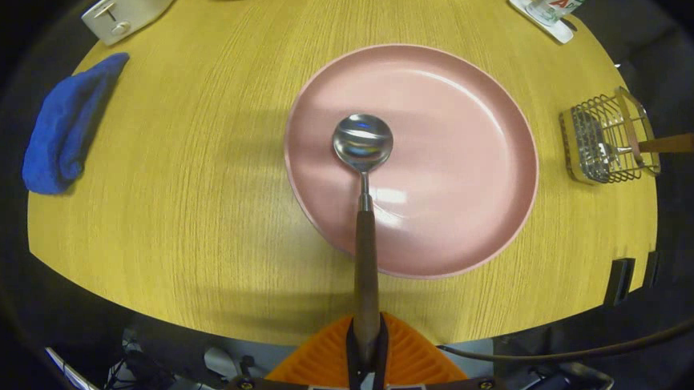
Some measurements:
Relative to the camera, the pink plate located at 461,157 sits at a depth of 20.5 cm.
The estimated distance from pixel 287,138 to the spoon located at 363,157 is 5.6 cm.
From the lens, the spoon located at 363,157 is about 18.5 cm away.
